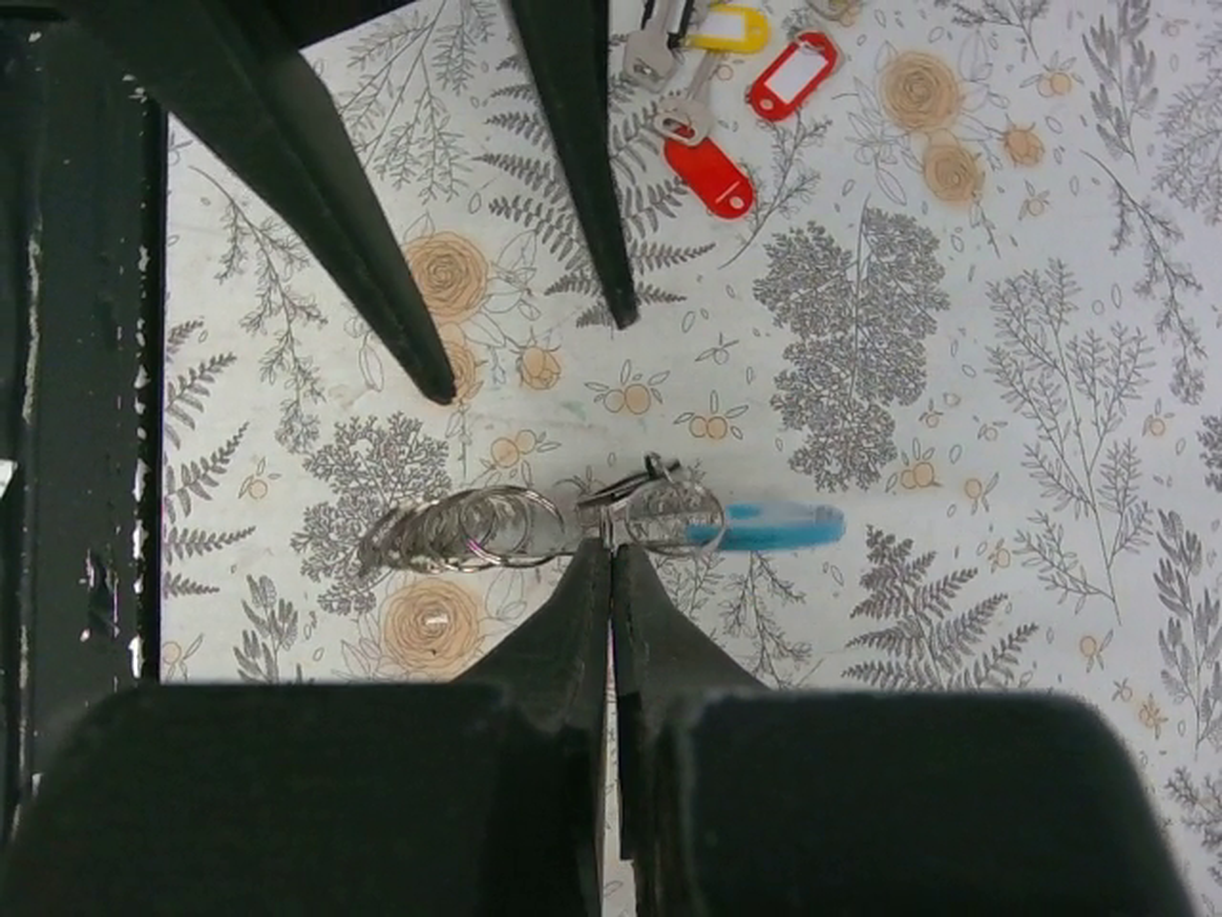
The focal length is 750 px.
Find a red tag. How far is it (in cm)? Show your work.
Location: (808, 62)
Opposite edges: (756, 113), (829, 40)
Size in the image = √((829 - 756)² + (113 - 40)²) = 103 px
Physical size ≈ 4.9 cm
Distance = focal length × physical size / size in the image = 750 × 4.9 / 103 = 35.7 cm
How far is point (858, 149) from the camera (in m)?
0.340
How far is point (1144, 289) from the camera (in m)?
0.349
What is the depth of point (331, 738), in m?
0.033
